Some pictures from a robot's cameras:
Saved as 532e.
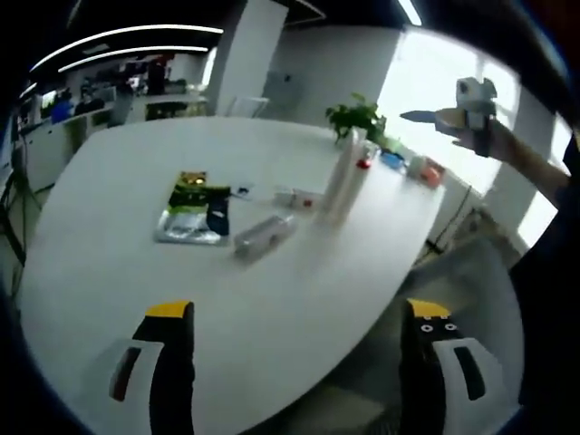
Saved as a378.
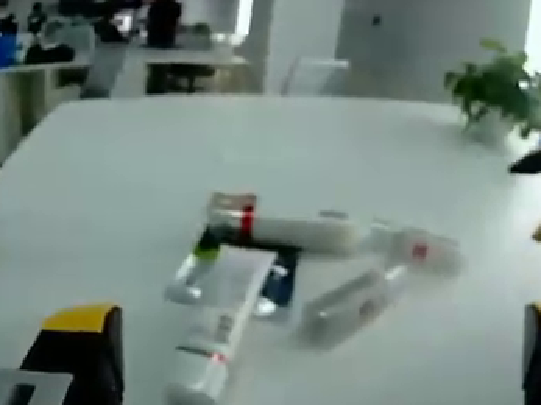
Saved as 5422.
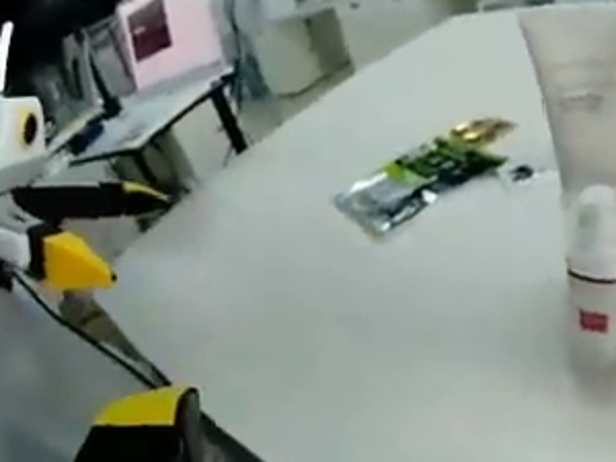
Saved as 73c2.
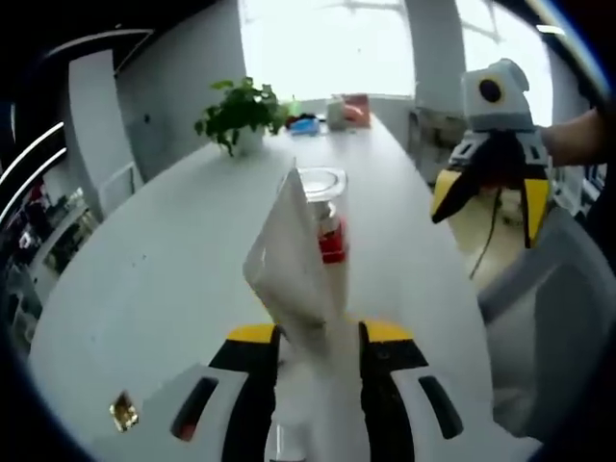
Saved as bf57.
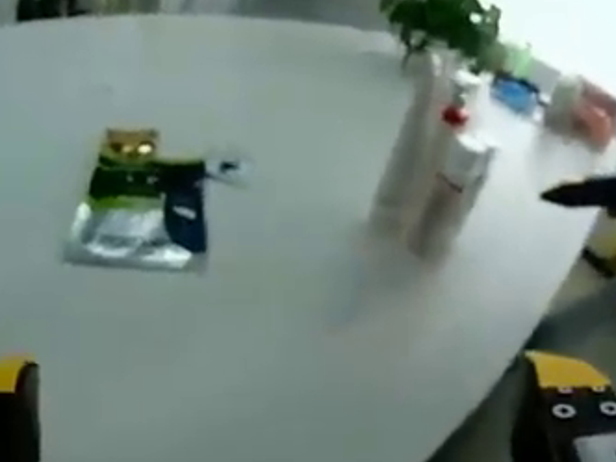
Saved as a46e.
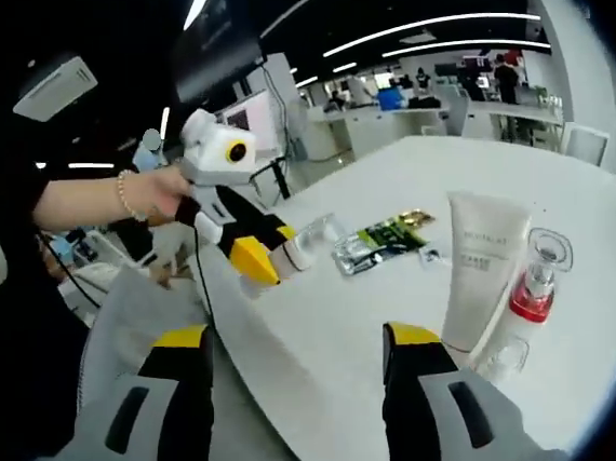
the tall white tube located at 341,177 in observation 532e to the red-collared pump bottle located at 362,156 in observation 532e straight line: 0.07 m
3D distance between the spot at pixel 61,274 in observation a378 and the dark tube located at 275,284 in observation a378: 0.23 m
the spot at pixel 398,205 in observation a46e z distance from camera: 0.52 m
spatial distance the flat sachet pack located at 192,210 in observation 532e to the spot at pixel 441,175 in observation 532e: 1.50 m
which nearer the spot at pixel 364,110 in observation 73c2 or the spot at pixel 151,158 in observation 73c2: the spot at pixel 364,110 in observation 73c2
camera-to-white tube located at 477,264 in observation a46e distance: 0.13 m
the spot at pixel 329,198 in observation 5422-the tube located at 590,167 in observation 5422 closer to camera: the tube located at 590,167 in observation 5422
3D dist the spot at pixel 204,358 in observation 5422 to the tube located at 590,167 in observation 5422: 0.33 m
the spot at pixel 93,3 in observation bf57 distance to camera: 2.56 m
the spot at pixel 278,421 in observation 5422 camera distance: 0.28 m
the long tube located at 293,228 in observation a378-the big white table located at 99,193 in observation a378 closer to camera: the long tube
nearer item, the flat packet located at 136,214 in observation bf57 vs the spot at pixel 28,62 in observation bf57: the flat packet located at 136,214 in observation bf57
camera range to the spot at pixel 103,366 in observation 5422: 0.38 m
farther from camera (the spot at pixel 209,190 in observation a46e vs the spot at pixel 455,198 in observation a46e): the spot at pixel 209,190 in observation a46e
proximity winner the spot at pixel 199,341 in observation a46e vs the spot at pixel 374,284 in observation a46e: the spot at pixel 199,341 in observation a46e
